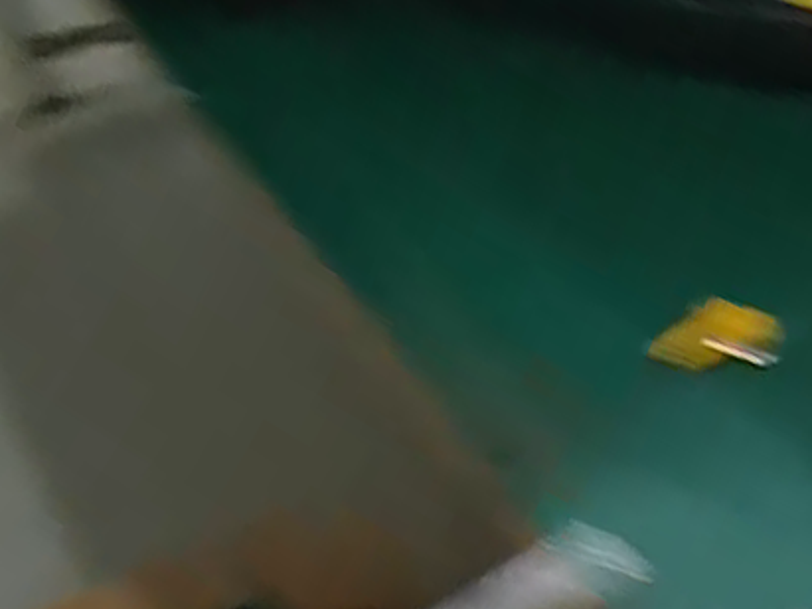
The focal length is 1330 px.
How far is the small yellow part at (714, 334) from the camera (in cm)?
49.1
